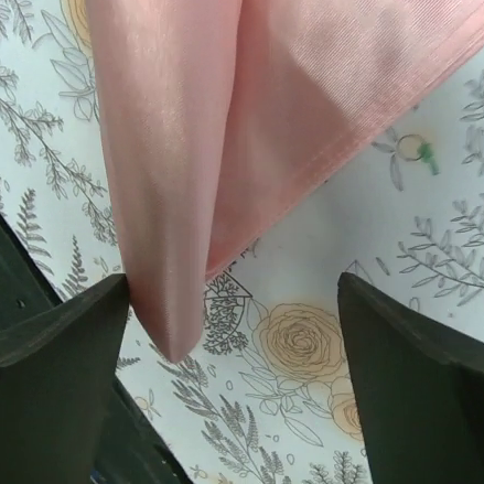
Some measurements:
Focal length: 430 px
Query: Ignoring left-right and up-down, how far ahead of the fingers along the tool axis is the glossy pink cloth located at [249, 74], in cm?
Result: 4.7
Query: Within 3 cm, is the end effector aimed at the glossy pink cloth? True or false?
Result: False
